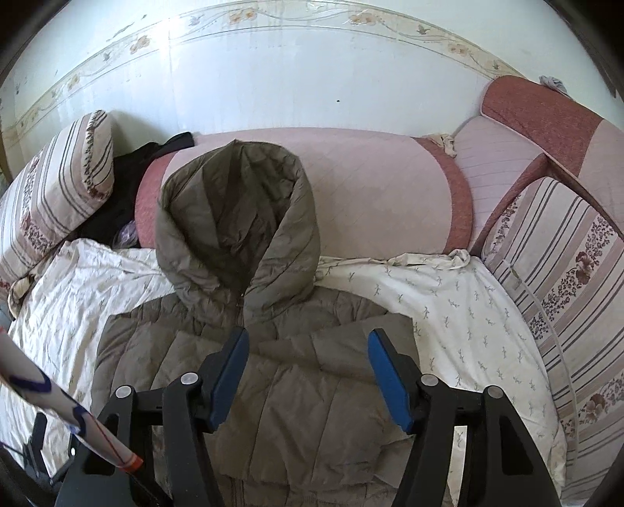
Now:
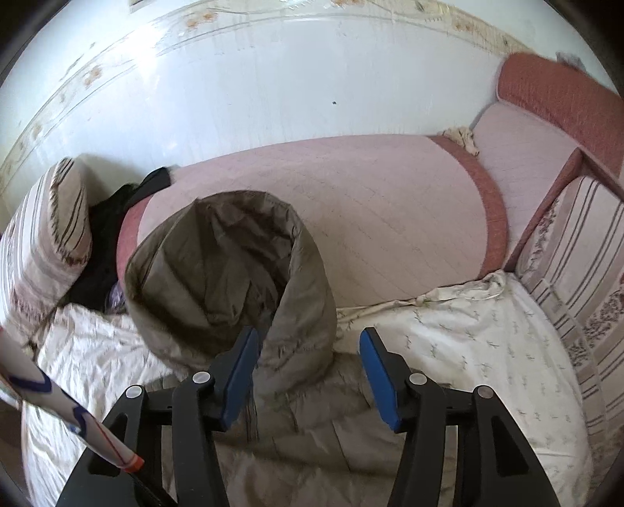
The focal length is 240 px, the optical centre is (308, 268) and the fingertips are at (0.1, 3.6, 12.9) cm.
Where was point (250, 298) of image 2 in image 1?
[254, 228]
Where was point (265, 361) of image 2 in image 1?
[258, 280]
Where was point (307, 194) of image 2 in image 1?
[307, 161]
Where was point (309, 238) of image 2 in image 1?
[307, 182]
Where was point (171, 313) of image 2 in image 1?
[191, 226]
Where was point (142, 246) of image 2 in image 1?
[182, 168]
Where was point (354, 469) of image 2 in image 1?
[327, 371]
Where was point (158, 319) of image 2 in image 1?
[178, 229]
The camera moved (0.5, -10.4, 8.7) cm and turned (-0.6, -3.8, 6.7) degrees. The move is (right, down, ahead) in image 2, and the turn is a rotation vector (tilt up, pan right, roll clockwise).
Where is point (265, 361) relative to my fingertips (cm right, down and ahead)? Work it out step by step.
Match in image 1: (258, 280)
Lens distortion: too large to triangulate
Depth by eye ≈ 30.1 cm
Right of the camera ≈ -5.7 cm
Down from the camera ≈ 12.4 cm
From the fingertips = (right, down, depth) − fingertips = (-5.7, 12.4, 30.1) − (0.1, 3.6, 12.9) = (-5.8, 8.8, 17.2) cm
Between the fingers? no
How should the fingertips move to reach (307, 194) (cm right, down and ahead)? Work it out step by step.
Match in image 1: (307, 161)
Lens distortion: too large to triangulate
Depth by eye ≈ 34.9 cm
Right of the camera ≈ -0.2 cm
Down from the camera ≈ -11.1 cm
From the fingertips = (right, down, depth) − fingertips = (-0.2, -11.1, 34.9) − (0.1, 3.6, 12.9) = (-0.3, -14.7, 22.0) cm
Between the fingers? no
